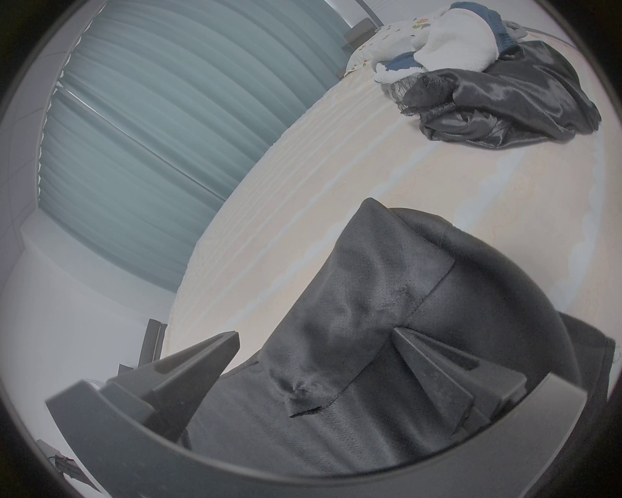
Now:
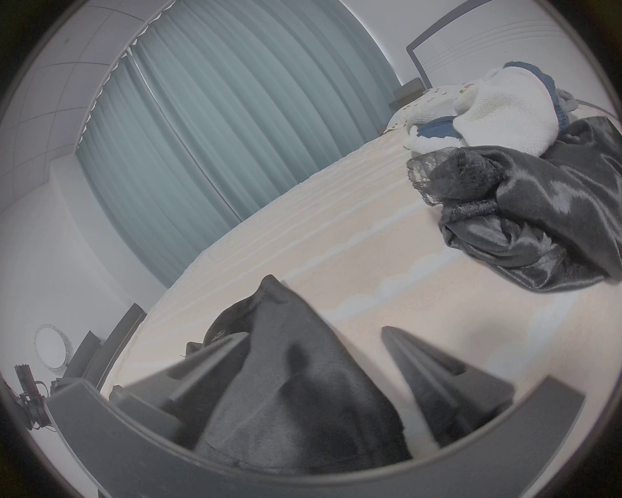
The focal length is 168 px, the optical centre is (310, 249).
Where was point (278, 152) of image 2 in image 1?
[242, 121]
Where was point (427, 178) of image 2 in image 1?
[406, 95]
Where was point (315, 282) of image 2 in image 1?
[339, 194]
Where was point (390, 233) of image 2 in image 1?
[385, 145]
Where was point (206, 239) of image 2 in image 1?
[197, 230]
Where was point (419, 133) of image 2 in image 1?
[387, 68]
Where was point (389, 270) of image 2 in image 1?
[394, 164]
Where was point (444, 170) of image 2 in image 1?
[416, 88]
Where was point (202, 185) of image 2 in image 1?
[176, 179]
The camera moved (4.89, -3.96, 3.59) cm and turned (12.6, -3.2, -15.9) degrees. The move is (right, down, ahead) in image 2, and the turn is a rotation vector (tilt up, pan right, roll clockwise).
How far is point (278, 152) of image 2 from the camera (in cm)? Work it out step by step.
In image 1: (242, 121)
Lens distortion: too large to triangulate
Estimated depth ≈ 114.1 cm
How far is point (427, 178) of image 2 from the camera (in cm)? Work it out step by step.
In image 1: (406, 95)
Lens distortion: too large to triangulate
Estimated depth ≈ 7.4 cm
